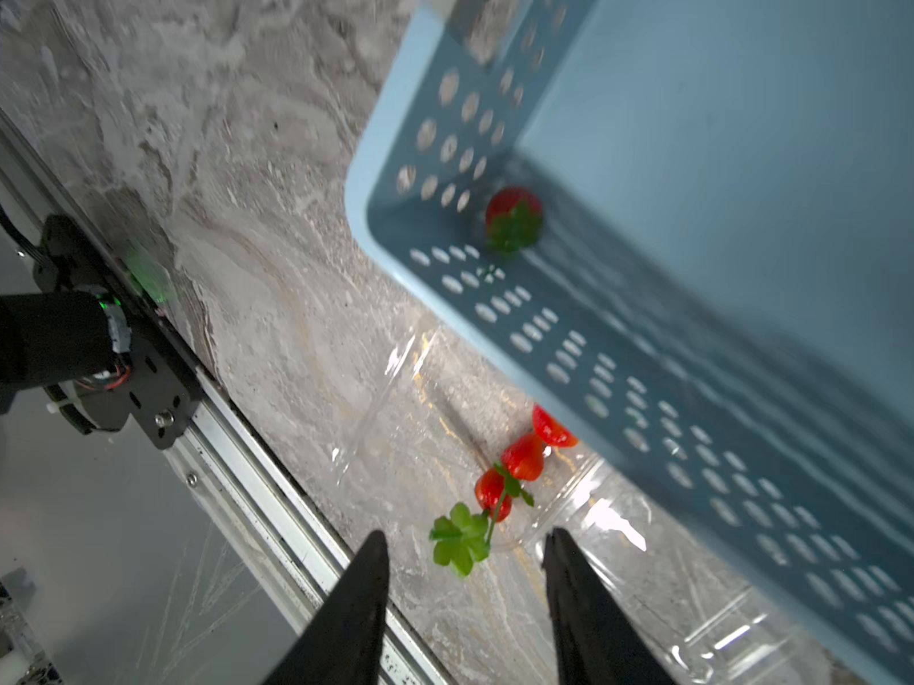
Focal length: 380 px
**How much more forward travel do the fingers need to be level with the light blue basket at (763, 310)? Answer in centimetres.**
8.5cm

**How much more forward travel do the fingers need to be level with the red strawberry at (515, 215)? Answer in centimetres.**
11.2cm

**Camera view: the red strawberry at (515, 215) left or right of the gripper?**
Right

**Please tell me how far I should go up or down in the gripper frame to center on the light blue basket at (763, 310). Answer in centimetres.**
Up 2.6cm

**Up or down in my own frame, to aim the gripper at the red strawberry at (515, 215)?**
Up

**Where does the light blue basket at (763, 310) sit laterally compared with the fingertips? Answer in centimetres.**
Right 11.9cm

